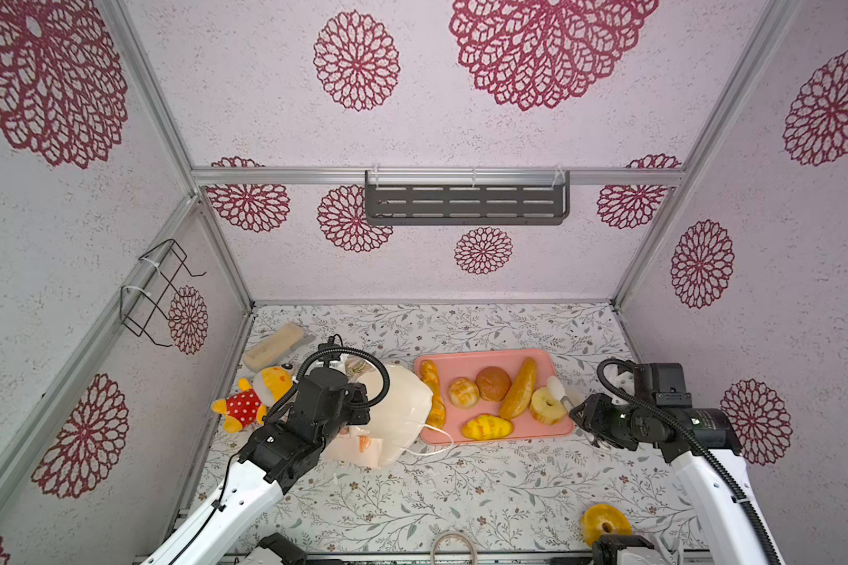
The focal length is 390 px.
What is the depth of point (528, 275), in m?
1.226
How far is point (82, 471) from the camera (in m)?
0.661
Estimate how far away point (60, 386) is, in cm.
60.5
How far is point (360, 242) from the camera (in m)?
1.119
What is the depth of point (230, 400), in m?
0.956
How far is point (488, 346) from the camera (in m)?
1.136
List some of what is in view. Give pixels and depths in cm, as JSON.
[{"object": "small round glazed bun", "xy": [463, 392], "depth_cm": 98.2}, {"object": "yellow fake croissant", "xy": [481, 426], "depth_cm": 92.9}, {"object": "round orange fake bun", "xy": [493, 383], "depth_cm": 99.0}, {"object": "pink plastic tray", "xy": [452, 367], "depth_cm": 108.7}]
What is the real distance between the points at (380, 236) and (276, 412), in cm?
67.4
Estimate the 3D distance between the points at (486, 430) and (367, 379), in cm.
30.8
